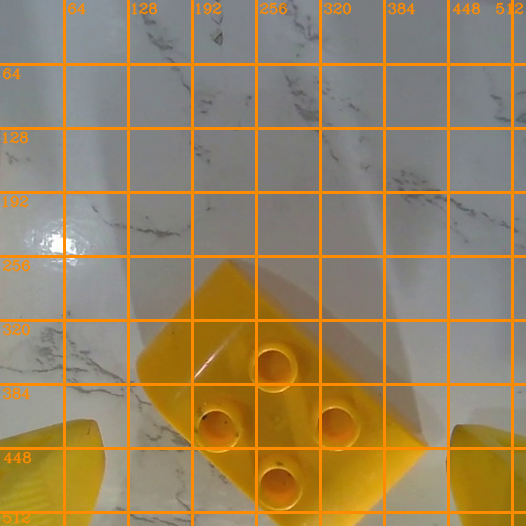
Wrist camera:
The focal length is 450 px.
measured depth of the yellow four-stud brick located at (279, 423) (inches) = 3.6
